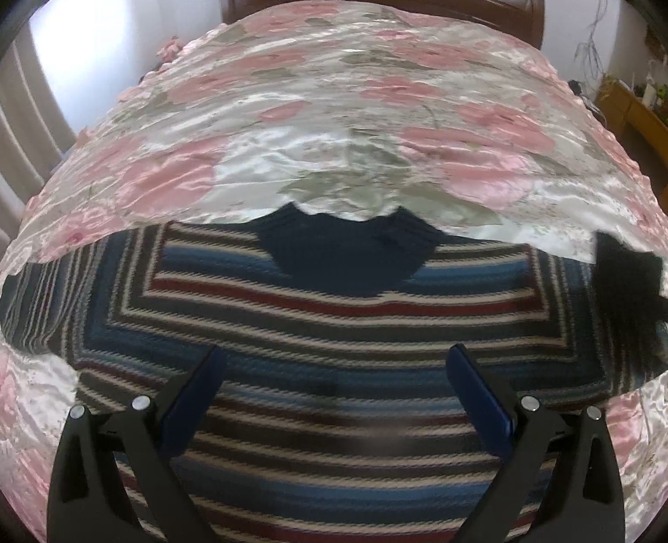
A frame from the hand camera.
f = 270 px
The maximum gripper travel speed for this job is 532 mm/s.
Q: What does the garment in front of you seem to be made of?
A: Knitted yarn.
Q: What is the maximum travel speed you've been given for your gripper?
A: The maximum gripper travel speed is 532 mm/s.
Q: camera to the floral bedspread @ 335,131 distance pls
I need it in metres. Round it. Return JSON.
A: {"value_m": 0.32}
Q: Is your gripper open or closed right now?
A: It's open.
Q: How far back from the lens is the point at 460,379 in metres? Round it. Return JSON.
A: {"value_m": 0.10}
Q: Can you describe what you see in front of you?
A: A striped knit sweater is laid out on a bed with a shiny floral cover, with two gripper fingers reaching in from the bottom.
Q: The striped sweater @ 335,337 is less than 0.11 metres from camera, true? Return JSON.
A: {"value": false}
